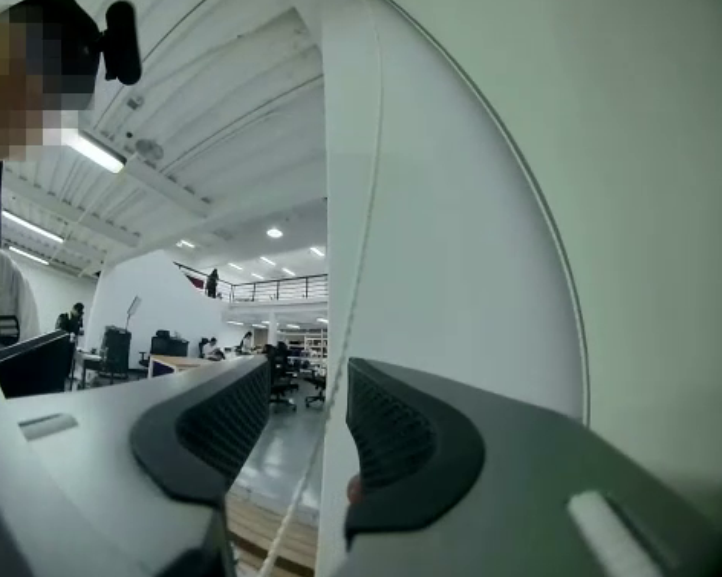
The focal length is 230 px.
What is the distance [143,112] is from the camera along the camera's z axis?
31.85 inches

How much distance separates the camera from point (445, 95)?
8.74 inches

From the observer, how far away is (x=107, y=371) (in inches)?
84.11

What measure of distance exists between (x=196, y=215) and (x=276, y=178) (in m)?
0.971

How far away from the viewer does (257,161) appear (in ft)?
4.879

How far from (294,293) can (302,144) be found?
2.991 meters

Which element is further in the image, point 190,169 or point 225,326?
point 225,326

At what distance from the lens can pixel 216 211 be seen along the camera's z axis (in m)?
1.853

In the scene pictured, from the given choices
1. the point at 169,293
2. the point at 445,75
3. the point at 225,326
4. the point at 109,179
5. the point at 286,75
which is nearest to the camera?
the point at 445,75

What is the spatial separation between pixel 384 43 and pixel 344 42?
4.57 inches

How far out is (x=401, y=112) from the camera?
0.779ft

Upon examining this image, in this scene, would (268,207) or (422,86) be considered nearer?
(422,86)

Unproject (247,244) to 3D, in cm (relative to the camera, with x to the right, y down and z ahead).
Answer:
(-182.0, -69.1, 335.0)

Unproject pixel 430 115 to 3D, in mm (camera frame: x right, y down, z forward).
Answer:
(90, -194, 225)

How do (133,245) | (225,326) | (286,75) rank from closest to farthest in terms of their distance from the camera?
(286,75) → (133,245) → (225,326)

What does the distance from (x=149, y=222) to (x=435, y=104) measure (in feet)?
10.863

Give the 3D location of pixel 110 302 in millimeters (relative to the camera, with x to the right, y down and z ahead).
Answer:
(-4057, 415, 2485)

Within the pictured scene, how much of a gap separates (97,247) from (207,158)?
326.3 cm

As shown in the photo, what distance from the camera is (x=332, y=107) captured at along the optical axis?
0.275m

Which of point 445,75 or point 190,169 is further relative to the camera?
point 190,169

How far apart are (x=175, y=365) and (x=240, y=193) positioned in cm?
221.3

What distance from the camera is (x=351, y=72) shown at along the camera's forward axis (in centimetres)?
28.4

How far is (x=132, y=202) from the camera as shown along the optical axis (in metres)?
1.630
